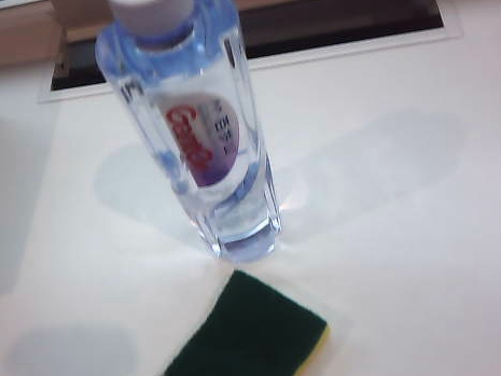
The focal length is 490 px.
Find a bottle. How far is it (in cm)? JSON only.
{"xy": [170, 56], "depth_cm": 19.2}
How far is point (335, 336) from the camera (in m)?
0.328
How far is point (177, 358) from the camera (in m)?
0.318
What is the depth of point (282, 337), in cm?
30.9
